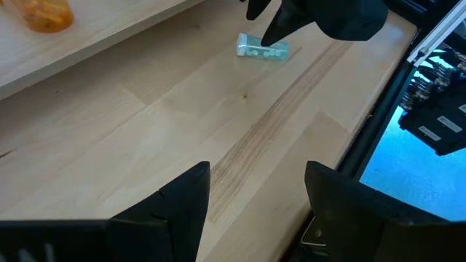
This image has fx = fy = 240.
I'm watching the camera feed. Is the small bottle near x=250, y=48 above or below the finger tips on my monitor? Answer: Above
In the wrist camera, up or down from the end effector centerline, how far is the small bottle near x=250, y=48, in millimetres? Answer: Up by 54 mm
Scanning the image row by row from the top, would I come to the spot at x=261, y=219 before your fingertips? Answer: No
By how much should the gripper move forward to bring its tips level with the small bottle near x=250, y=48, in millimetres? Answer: 211 mm
